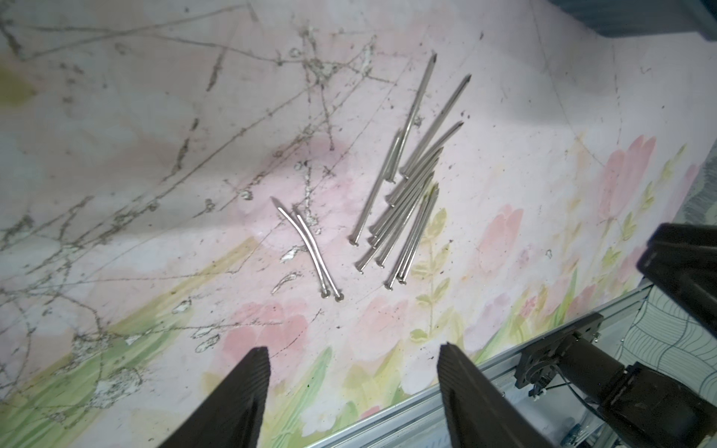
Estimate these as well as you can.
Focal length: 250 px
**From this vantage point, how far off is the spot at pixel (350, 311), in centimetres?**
19.4

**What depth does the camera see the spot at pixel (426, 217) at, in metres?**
0.189

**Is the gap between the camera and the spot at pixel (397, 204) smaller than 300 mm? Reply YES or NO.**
YES

